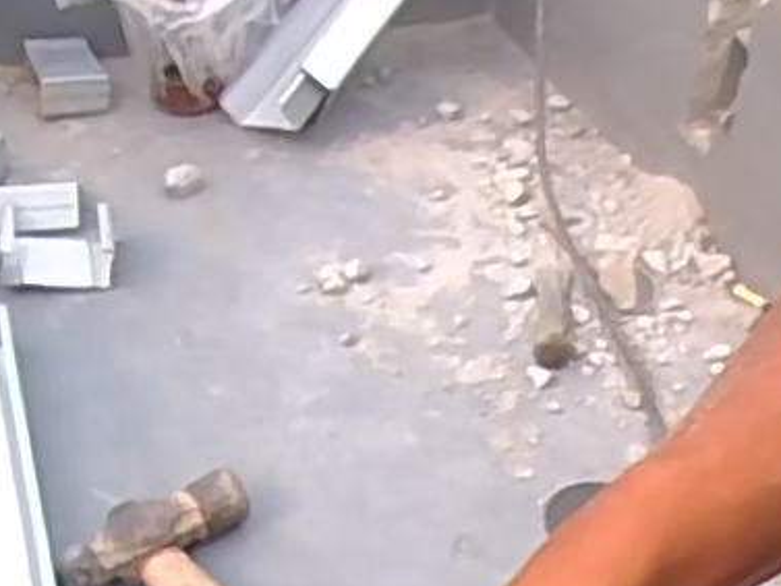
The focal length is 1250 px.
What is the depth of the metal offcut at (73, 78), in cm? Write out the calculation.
Endpoints: (33, 78), (109, 78)
Physical size ≈ 6.3 cm
Size in pixels = 109 − 33 = 76 px
Distance from the camera = focal length × physical size / size in pixels = 1250 × 6.3 / 76 = 103.6 cm
